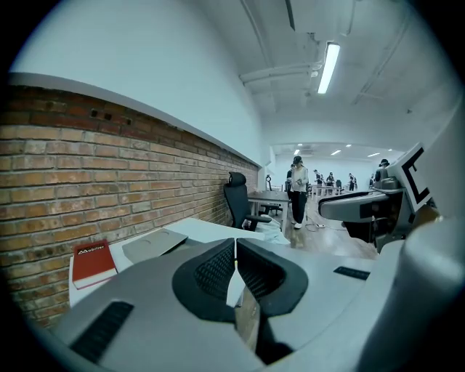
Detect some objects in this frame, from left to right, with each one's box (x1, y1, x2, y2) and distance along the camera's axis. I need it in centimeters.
1. gray laptop: [123, 229, 188, 264]; 35.4 cm
2. black office chair: [224, 172, 271, 231]; 124.7 cm
3. gray table: [248, 191, 289, 233]; 163.5 cm
4. white plastic bag: [255, 217, 291, 244]; 103.4 cm

